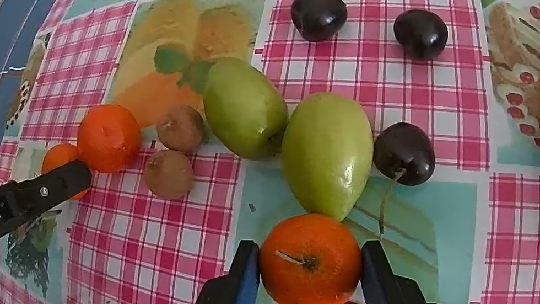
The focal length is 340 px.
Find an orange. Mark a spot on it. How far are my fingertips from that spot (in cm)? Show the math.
Where the fingertips would meet: pixel (309, 256), depth ≈ 12.9 cm
Orange: pixel (309, 258), depth ≈ 10.6 cm
Forward = object depth - fingertip depth = 10.6 - 12.9 = -2.3 cm
Right of the fingertips ≈ 0.0 cm
Down from the fingertips ≈ -0.6 cm
Straight-line distance = sqrt(forward^2 + right^2 + down^2) = sqrt((-2.3)^2 + 0.0^2 + (-0.6)^2) = 2.4 cm
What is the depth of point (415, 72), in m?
0.161
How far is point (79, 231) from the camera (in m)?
0.183
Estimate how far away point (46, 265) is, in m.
0.184
